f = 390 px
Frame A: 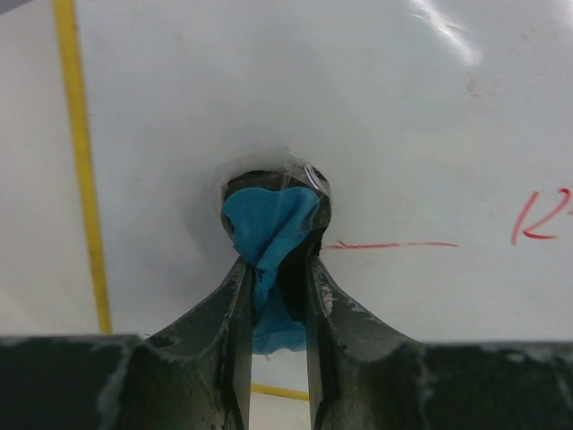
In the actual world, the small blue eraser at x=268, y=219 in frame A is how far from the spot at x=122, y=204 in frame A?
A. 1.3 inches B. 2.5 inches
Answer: B
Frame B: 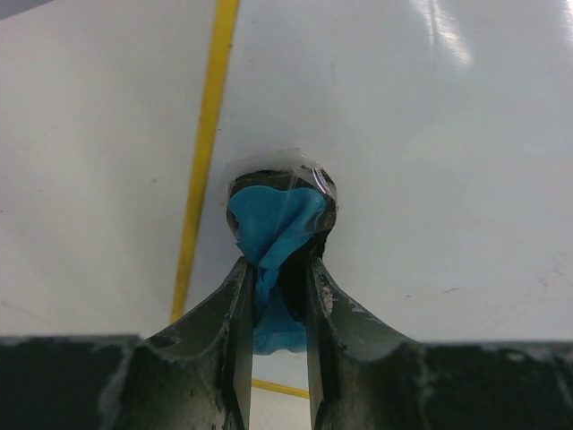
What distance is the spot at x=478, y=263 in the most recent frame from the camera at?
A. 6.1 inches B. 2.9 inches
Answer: A
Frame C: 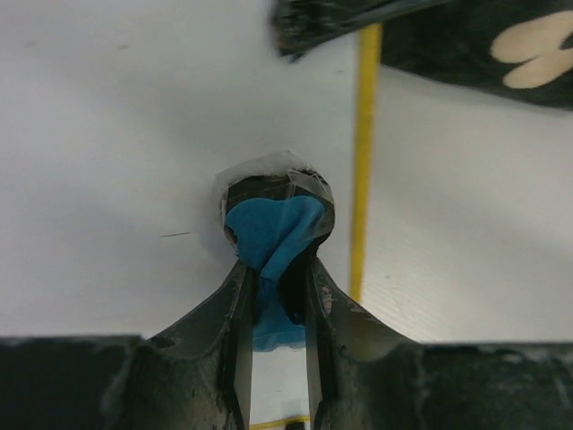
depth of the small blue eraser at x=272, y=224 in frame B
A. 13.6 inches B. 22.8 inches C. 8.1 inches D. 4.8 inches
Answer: D
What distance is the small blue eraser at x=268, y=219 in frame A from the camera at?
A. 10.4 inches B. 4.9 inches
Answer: B
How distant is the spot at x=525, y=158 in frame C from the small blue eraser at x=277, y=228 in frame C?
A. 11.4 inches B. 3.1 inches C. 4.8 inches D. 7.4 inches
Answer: A
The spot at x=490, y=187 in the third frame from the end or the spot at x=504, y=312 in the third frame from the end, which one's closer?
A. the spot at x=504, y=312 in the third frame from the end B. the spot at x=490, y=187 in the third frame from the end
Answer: B
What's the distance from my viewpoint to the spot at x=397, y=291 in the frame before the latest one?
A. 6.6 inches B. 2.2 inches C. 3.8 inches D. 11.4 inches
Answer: A
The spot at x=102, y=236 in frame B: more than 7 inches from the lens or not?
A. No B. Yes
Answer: B
